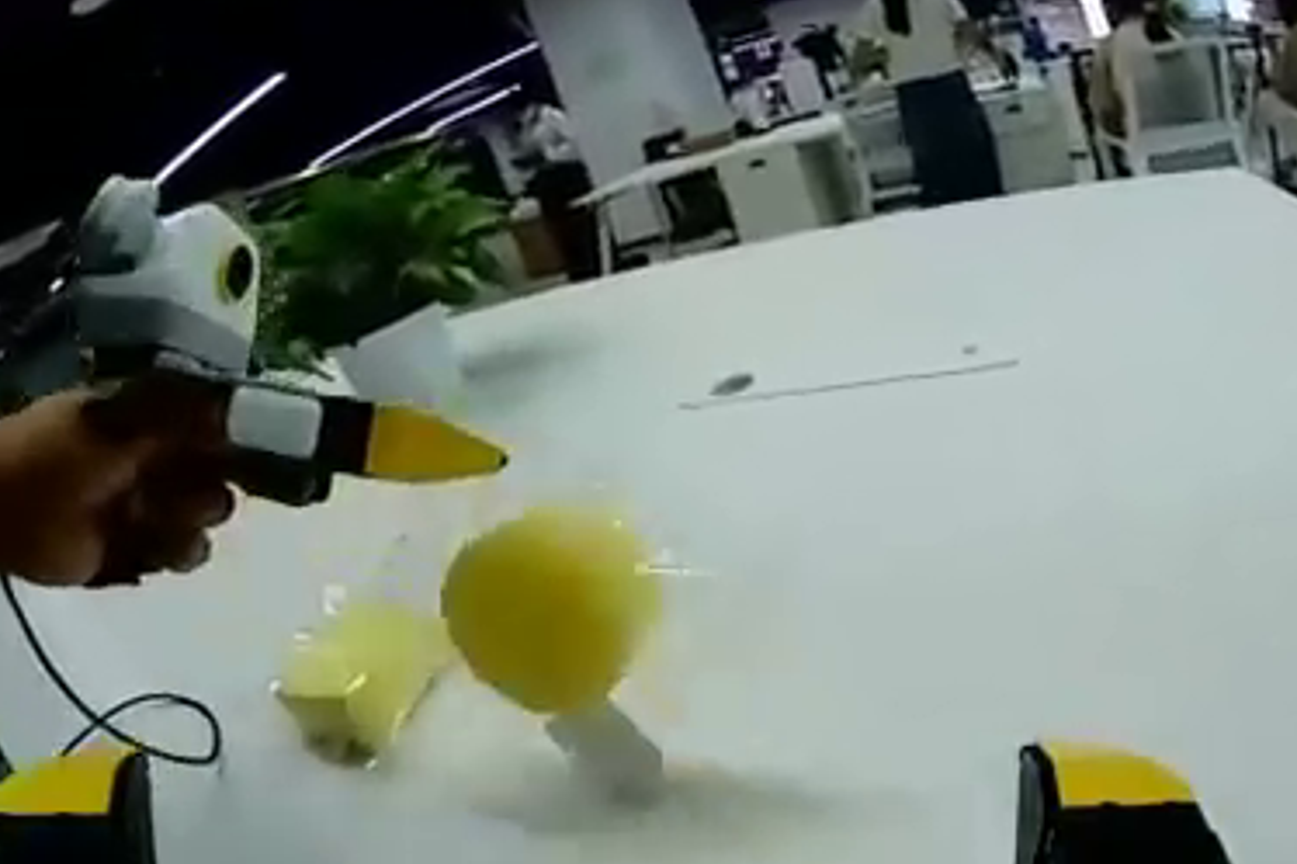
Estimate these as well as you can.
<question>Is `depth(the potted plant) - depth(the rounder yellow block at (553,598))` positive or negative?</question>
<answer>positive</answer>
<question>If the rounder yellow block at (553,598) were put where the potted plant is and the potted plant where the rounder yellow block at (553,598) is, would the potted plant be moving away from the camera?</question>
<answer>no</answer>
